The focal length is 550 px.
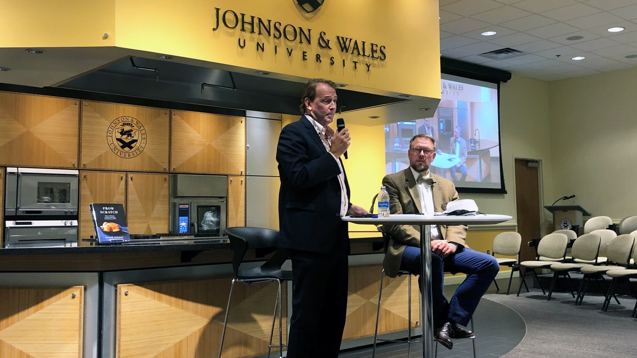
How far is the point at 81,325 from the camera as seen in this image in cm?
315

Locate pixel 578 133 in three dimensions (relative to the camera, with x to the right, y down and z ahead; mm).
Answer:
(5258, -922, 11180)

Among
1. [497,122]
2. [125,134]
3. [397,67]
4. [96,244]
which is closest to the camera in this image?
[96,244]

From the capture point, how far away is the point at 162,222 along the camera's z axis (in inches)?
246

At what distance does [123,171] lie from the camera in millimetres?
6016

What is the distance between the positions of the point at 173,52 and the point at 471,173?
24.0 feet

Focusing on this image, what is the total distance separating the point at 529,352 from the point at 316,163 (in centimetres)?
286

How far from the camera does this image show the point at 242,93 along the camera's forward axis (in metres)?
6.07

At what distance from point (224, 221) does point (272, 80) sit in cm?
190

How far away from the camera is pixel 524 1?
707 centimetres

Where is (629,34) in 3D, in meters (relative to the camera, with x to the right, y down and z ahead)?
(4.84, -2.24, 8.62)

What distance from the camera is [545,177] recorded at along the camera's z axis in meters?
11.5

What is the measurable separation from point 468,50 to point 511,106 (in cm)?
215

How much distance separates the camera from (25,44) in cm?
347

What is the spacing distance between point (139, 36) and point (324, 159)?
175 cm

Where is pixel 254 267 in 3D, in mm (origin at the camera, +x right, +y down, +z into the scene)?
(-462, 636, 3979)

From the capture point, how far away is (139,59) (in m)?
4.91

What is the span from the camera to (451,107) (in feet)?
31.8

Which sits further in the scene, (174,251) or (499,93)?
(499,93)

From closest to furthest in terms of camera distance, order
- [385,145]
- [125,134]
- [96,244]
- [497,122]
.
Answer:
1. [96,244]
2. [125,134]
3. [385,145]
4. [497,122]

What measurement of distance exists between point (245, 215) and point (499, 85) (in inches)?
240

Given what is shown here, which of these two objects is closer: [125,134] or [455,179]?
[125,134]

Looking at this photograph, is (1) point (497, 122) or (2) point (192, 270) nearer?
(2) point (192, 270)
